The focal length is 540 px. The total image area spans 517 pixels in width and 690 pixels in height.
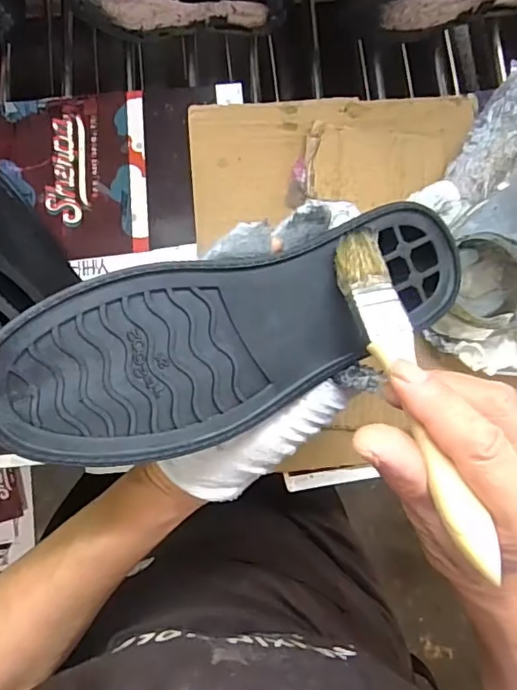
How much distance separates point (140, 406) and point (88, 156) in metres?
0.338

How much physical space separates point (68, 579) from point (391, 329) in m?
0.208

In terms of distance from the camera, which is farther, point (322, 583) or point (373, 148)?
point (373, 148)

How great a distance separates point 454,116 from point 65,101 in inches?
14.27

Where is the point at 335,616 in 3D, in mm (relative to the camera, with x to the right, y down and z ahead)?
(55, 194, 395)

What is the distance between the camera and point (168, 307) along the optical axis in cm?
23.2

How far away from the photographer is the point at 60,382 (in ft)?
0.710

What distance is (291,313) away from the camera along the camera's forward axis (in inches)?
9.75

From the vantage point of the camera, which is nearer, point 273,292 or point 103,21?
point 273,292

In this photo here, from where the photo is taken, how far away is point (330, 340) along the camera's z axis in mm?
254

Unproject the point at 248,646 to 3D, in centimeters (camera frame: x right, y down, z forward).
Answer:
(-0.4, 13.6, 24.9)

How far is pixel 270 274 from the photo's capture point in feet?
0.791

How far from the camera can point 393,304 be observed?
23.3 centimetres

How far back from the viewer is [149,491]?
0.283 m

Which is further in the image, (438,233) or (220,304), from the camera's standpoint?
(438,233)

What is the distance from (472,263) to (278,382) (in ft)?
0.831

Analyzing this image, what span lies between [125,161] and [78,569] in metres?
0.345

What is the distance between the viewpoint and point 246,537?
1.445 ft

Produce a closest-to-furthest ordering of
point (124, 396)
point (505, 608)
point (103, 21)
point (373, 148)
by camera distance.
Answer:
point (124, 396) < point (505, 608) < point (373, 148) < point (103, 21)

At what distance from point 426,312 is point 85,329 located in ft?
0.527

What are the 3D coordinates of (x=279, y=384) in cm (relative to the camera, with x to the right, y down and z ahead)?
(1.0, 1.8, 24.7)

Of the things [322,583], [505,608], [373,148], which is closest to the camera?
[505,608]

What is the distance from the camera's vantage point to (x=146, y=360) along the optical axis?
0.758ft
